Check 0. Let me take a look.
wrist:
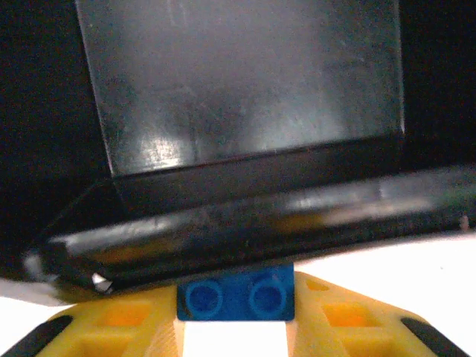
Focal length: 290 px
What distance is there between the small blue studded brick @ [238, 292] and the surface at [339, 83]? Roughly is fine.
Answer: 74 mm
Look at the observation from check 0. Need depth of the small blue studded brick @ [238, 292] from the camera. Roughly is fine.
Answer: 76 mm
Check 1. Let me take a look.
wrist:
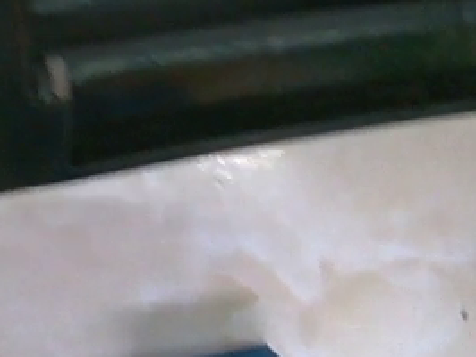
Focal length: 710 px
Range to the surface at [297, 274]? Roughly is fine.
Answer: 161 mm
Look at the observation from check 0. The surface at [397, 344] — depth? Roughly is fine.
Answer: 57 mm
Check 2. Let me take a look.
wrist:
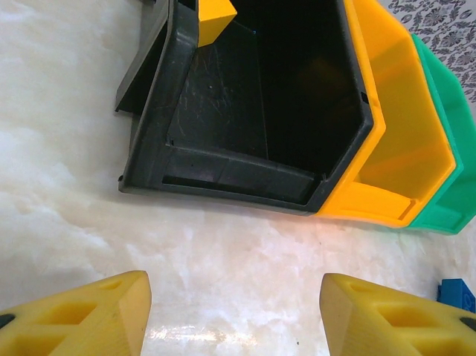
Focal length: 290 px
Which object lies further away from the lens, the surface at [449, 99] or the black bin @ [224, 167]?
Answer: the surface at [449, 99]
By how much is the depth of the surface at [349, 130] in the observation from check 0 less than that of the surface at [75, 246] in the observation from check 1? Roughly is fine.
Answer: 39 mm
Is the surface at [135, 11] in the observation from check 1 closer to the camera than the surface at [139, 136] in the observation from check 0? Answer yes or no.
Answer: no
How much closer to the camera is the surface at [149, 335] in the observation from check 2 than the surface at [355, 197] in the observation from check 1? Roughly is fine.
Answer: 28 mm
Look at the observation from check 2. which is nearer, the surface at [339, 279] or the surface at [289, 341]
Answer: the surface at [339, 279]
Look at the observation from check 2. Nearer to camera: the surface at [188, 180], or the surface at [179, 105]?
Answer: the surface at [188, 180]
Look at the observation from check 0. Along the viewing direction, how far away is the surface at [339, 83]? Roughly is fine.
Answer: 97 mm
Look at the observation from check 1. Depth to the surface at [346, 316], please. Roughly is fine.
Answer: 168 mm
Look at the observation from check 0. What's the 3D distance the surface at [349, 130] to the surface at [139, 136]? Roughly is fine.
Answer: 70 mm
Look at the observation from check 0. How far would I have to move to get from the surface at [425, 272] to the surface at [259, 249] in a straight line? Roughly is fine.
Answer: 84 mm
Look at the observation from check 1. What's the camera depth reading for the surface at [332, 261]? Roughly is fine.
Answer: 164 mm
